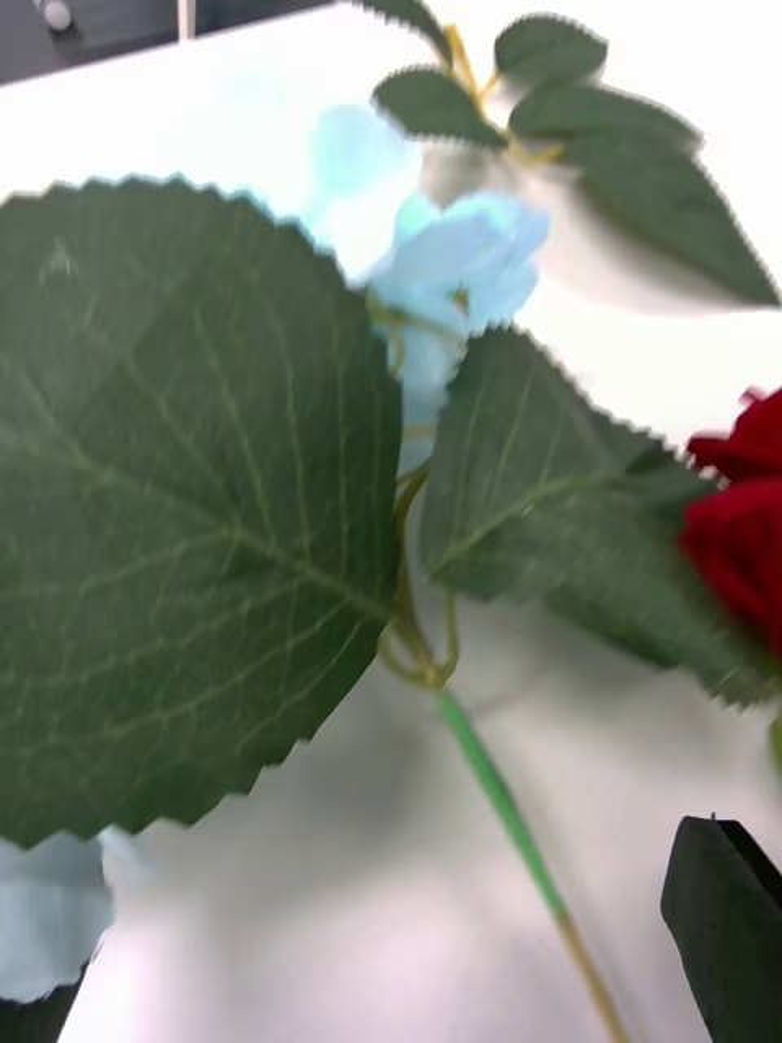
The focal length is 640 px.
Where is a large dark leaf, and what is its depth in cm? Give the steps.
Pixel: (181, 491)
Opposite edges: (200, 191), (200, 815)
Apparent size = 815 - 191 = 624 px
Actual size ≈ 8.6 cm
Distance from the camera = focal length * actual size / apparent size = 640 * 8.6 / 624 = 8.8 cm
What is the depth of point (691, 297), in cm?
18.0
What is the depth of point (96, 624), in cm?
7.9
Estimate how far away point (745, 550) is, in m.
0.11
